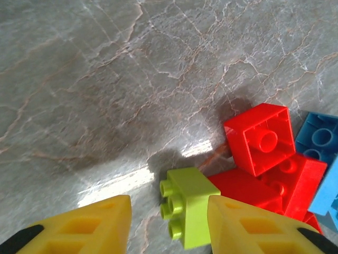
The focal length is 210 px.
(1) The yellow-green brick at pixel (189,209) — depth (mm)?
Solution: approximately 102 millimeters
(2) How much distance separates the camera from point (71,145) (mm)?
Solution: approximately 108 millimeters
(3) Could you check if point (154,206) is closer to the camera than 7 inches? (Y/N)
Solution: Y
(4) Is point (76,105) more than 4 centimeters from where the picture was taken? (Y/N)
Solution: Y
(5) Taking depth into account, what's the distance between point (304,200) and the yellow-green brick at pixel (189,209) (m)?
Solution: approximately 0.079 meters
